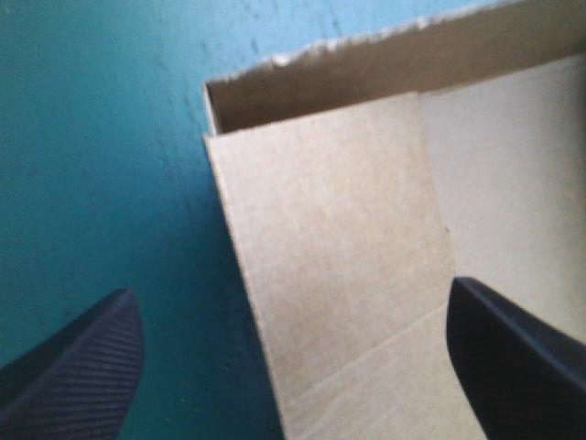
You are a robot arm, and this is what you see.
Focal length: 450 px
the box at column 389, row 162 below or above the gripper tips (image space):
Above
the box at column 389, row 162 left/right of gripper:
Right
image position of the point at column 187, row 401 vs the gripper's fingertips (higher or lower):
Lower
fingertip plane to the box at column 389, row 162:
6 cm
